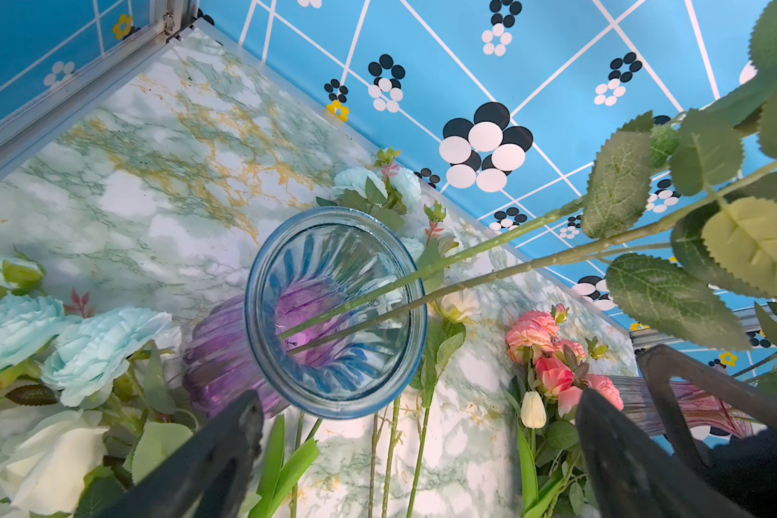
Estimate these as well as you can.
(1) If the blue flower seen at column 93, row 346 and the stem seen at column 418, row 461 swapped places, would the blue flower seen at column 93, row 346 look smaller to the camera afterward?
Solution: Yes.
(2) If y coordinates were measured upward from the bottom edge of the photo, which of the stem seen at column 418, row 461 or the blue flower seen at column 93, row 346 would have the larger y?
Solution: The blue flower.
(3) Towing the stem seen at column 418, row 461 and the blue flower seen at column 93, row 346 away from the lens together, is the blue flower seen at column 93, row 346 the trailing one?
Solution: Yes.
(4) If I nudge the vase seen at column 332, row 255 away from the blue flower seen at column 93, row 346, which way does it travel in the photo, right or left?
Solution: Right.
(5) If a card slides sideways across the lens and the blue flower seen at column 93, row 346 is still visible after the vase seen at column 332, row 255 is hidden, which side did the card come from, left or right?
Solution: Right.
